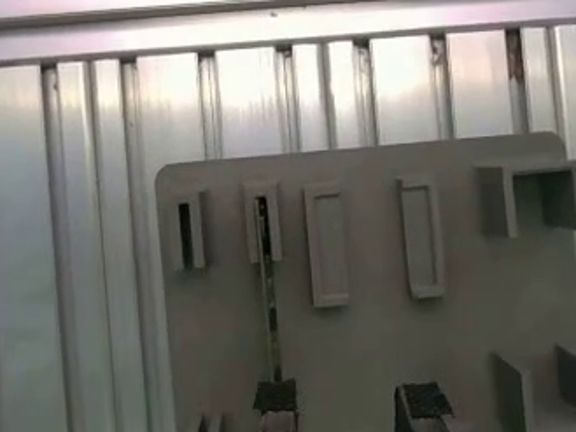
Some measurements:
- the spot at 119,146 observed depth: 35 cm
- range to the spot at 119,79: 35 cm
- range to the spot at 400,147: 35 cm
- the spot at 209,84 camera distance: 36 cm
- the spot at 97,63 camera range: 35 cm
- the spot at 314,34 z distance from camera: 35 cm
